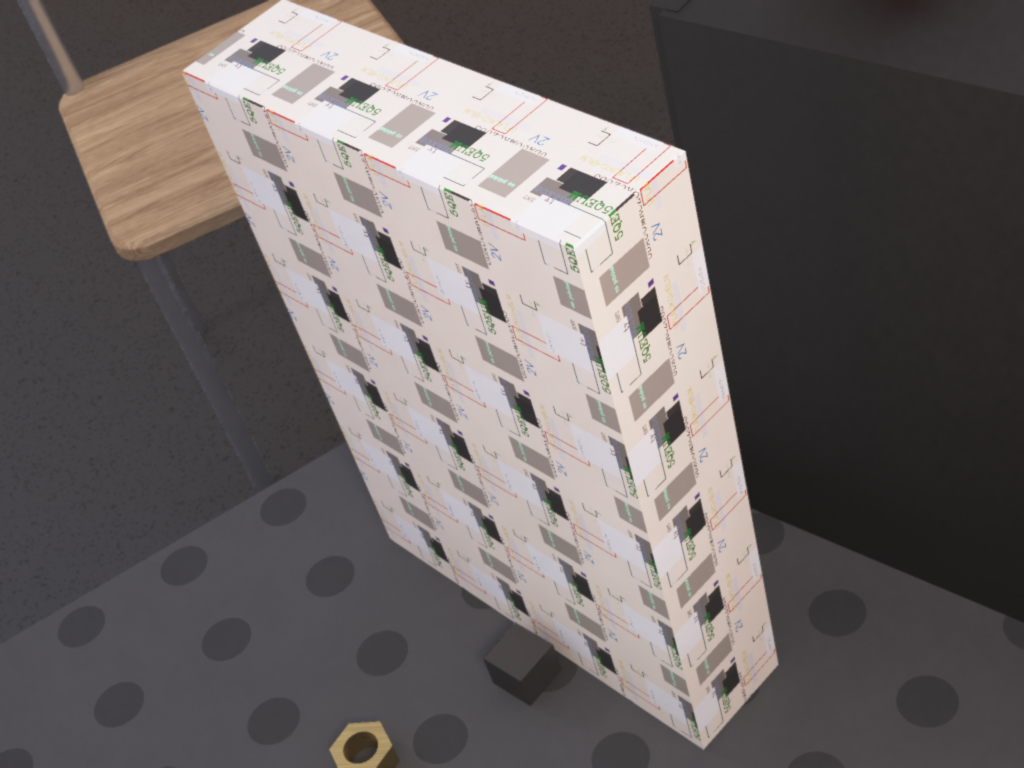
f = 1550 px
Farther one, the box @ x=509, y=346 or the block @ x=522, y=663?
the block
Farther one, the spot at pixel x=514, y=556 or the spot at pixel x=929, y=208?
the spot at pixel x=514, y=556
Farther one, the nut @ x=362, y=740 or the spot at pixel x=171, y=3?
the spot at pixel x=171, y=3
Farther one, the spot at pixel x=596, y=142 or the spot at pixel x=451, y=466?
the spot at pixel x=451, y=466
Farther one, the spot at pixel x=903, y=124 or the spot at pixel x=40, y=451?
the spot at pixel x=40, y=451
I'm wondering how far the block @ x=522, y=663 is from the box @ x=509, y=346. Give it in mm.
204 millimetres
